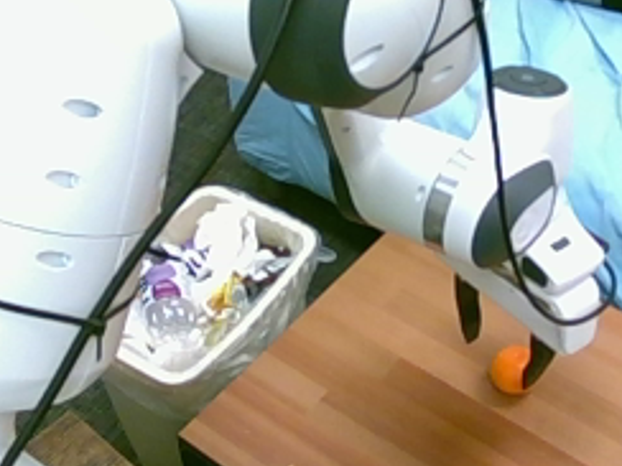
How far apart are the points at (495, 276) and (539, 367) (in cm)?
11.0
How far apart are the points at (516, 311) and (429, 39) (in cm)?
54.1
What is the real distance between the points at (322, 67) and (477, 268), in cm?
59.2
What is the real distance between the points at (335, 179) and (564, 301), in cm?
23.5
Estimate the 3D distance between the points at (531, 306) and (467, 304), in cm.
12.0
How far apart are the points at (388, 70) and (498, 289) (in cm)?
55.9
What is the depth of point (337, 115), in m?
0.753
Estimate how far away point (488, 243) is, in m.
0.801
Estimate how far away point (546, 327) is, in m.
0.944
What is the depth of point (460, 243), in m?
0.812
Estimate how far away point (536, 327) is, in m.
0.958
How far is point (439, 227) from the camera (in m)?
0.815
